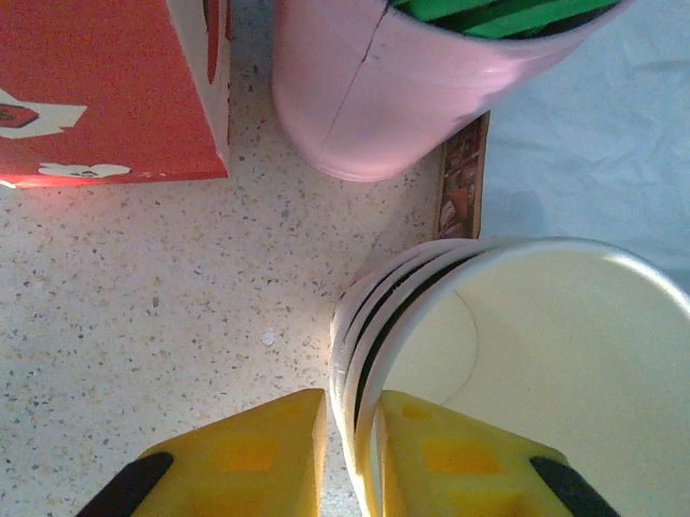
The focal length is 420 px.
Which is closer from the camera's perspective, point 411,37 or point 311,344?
point 411,37

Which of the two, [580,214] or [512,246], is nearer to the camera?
[512,246]

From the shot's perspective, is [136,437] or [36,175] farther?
[136,437]

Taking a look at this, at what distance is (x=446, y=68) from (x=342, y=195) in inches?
5.68

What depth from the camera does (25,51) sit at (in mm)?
81

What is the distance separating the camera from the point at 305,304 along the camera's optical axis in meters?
0.241

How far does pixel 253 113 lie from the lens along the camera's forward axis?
23.7 cm

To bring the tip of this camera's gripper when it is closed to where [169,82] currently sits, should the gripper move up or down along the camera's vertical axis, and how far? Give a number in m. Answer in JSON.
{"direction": "up", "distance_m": 0.078}

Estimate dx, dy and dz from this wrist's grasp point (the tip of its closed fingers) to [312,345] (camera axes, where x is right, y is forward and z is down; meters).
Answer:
(-0.020, 0.148, 0.016)

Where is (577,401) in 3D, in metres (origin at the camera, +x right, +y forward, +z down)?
(0.077, 0.138, 0.048)

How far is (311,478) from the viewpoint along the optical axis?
6.8 centimetres

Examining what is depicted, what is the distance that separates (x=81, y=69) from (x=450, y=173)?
18.9 cm

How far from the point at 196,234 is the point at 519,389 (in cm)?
17.6

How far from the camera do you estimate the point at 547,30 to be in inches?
3.94

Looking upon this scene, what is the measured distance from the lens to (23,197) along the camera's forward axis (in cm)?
21.6

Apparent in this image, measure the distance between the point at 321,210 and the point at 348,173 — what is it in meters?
0.027

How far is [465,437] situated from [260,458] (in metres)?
0.035

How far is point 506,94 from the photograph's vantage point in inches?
5.13

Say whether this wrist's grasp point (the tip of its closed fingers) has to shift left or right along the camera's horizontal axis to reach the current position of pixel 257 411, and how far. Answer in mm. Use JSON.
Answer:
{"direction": "left", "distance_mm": 18}

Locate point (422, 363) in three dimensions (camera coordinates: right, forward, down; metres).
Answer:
(0.034, 0.182, 0.046)

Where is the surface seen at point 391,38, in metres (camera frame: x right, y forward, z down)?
(0.011, 0.098, -0.052)

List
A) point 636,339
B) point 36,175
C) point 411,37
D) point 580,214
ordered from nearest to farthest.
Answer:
point 411,37 → point 636,339 → point 36,175 → point 580,214

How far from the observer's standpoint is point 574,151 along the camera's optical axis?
0.242m

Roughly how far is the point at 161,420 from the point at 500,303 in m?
0.186

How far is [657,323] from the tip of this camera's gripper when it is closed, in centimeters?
8.6

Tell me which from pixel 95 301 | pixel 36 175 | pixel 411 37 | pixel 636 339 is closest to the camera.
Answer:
pixel 411 37

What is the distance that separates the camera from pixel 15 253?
215mm
